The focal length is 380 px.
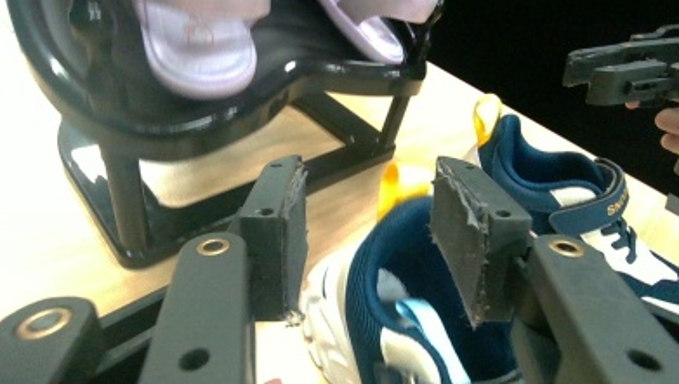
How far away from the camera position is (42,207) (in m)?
0.256

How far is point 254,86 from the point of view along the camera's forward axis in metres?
0.216

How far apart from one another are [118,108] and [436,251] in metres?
0.165

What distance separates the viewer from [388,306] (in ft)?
0.613

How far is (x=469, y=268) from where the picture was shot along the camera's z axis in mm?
87

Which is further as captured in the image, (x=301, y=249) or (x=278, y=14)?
(x=278, y=14)

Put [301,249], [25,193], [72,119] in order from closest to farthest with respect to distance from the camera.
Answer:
[301,249], [72,119], [25,193]

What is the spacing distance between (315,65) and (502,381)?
0.208 m

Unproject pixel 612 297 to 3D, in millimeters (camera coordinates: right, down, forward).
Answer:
(44, 17, 60)

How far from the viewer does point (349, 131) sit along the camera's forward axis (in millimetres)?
392

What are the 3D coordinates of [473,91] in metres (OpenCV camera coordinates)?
(0.211, -0.159, 0.589)

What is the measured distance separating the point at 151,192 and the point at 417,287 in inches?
7.91

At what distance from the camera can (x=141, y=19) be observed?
17.1cm

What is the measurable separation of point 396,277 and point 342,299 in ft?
0.100

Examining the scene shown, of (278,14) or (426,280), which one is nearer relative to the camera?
(426,280)

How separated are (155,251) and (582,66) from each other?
315 millimetres

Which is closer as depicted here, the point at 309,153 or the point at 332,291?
the point at 332,291

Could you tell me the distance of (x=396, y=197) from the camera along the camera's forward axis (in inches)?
7.38

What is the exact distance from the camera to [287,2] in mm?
277

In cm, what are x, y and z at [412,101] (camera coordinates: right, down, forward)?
(9.9, -12.2, 50.9)

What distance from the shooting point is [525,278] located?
0.074 m

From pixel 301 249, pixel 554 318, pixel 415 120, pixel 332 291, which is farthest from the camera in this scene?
pixel 415 120

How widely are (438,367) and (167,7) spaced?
183 millimetres
